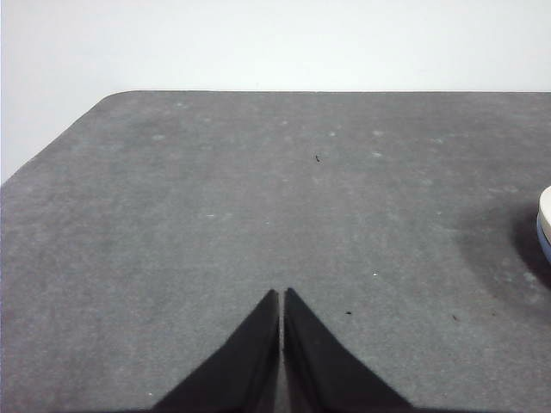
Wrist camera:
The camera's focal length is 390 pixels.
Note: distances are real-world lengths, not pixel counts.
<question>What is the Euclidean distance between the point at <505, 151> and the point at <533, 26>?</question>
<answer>About 12.3 inches.</answer>
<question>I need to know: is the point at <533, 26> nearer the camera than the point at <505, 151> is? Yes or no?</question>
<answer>no</answer>
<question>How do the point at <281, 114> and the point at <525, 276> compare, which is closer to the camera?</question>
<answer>The point at <525, 276> is closer.</answer>
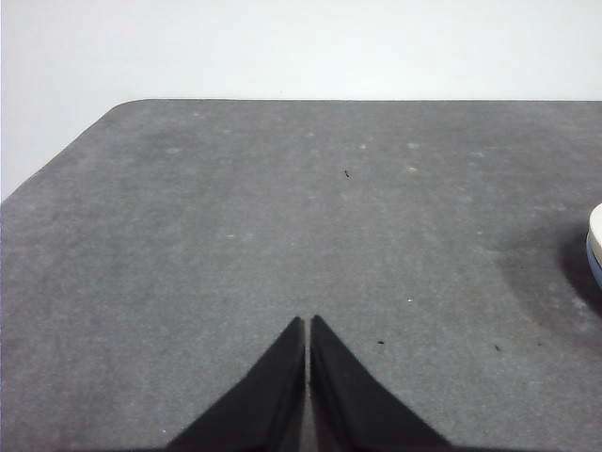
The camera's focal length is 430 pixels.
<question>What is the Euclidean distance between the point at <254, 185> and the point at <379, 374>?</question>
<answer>About 10.2 inches.</answer>
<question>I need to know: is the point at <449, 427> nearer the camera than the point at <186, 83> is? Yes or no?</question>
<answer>yes</answer>
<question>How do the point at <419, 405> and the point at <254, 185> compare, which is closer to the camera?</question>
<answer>The point at <419, 405> is closer.</answer>
